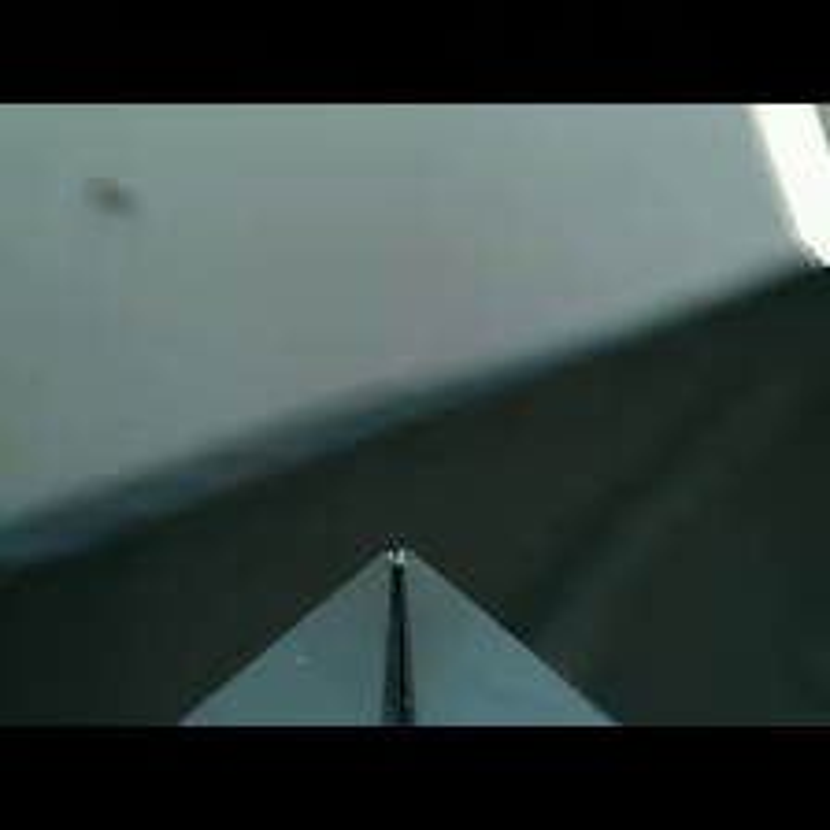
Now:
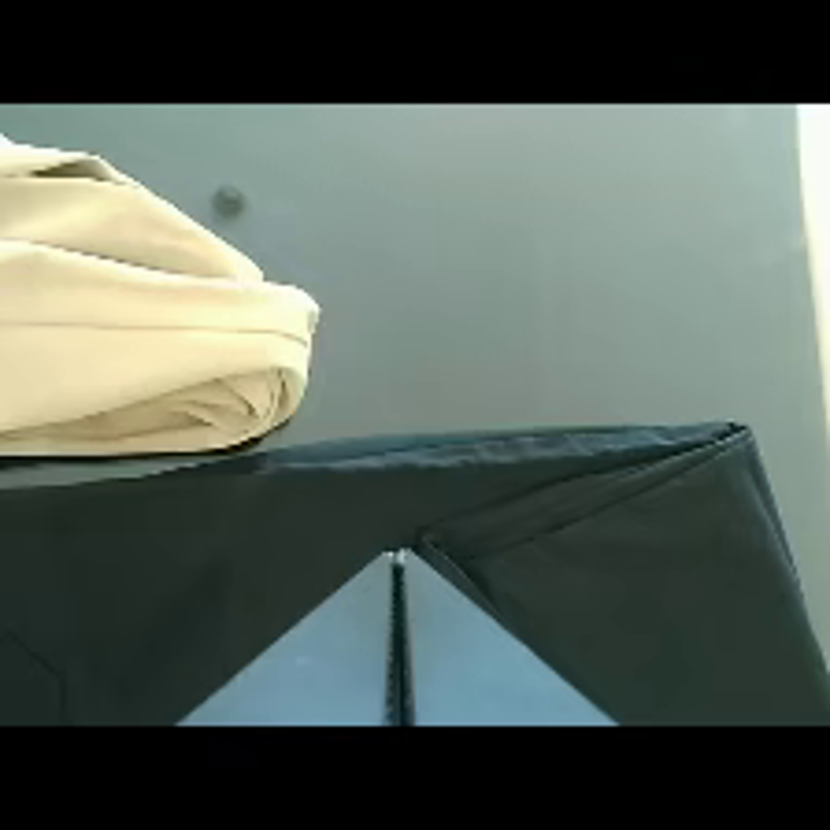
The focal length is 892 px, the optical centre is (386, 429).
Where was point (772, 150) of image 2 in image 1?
out of view
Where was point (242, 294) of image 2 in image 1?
out of view
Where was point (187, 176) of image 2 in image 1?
out of view
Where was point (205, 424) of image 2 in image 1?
out of view
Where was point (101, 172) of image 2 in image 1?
out of view
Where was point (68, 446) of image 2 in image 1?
out of view
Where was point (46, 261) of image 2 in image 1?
out of view
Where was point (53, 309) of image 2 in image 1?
out of view
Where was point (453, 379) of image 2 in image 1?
[122, 413]
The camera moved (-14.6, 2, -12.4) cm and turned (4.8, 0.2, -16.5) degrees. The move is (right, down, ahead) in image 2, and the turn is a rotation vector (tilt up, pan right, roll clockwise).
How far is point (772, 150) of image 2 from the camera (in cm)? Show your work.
Same point in image 1: out of view, so can't triangulate
Depth by eye ≈ 59.8 cm
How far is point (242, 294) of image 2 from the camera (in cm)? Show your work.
Same point in image 1: out of view, so can't triangulate
Depth by eye ≈ 42.8 cm
